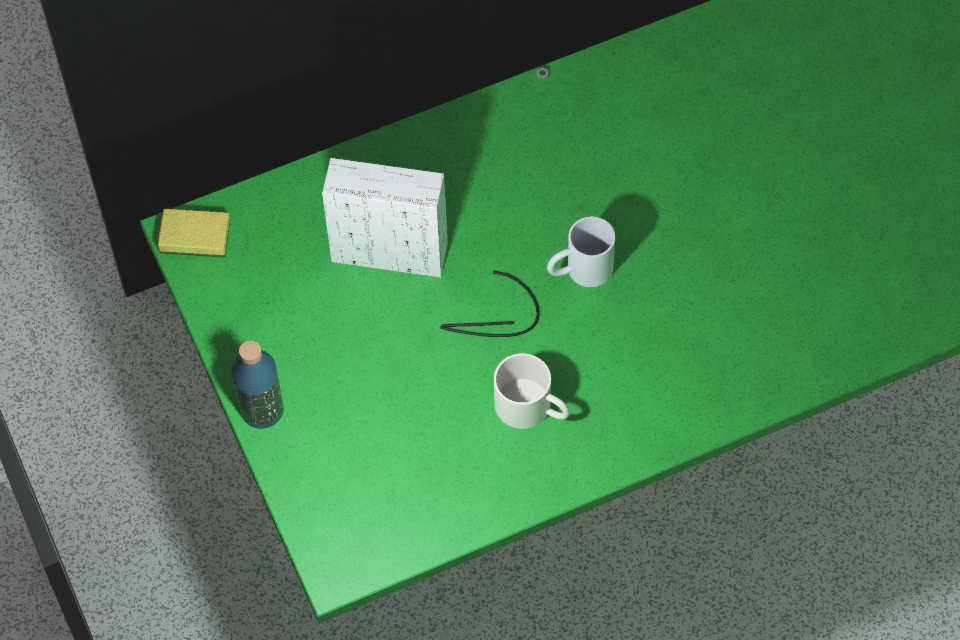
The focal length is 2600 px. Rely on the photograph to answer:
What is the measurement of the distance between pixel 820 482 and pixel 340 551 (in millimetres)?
1220

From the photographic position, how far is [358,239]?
3.761 m

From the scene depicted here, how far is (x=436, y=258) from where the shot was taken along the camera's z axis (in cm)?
377.1

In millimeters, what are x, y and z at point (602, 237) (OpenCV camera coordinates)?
(179, -120, 3797)

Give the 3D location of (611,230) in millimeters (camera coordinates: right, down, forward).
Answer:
(190, -129, 3750)

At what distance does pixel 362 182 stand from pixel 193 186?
92.5 cm

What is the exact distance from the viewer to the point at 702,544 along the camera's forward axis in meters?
4.497

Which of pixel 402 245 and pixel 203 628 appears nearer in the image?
pixel 402 245

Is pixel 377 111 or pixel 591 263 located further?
pixel 377 111

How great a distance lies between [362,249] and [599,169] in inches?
15.34

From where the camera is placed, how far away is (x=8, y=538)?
4523 millimetres

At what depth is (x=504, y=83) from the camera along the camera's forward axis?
156.59 inches

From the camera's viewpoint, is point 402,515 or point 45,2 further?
point 45,2

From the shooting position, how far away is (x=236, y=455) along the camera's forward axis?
180.74 inches

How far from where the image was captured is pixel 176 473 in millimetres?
4576

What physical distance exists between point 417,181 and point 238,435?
1.455ft

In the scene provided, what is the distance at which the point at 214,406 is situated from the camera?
4637 millimetres
